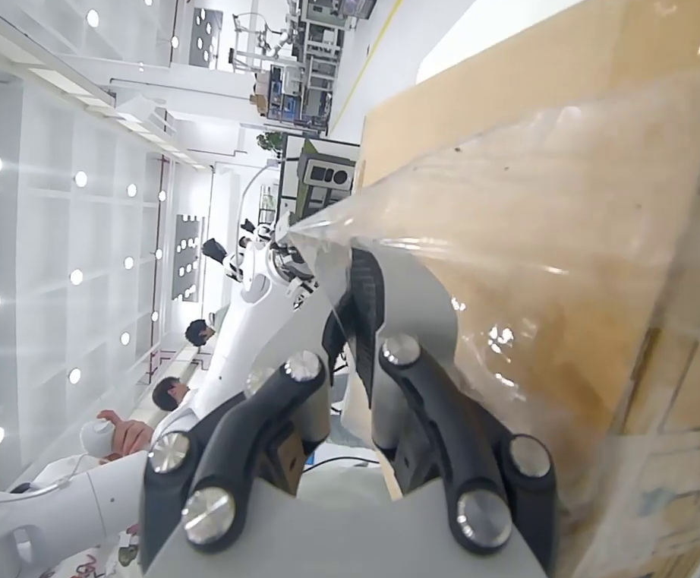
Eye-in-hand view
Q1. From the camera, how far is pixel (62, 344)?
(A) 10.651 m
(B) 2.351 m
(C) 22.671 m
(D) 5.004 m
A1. (D)

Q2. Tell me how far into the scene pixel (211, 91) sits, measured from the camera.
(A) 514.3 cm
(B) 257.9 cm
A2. (A)

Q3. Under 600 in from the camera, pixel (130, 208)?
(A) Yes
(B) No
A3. (A)

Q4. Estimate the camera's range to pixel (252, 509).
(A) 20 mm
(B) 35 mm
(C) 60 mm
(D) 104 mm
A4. (C)

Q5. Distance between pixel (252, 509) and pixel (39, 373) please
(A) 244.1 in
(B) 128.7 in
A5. (A)

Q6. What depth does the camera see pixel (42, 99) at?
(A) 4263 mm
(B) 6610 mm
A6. (A)

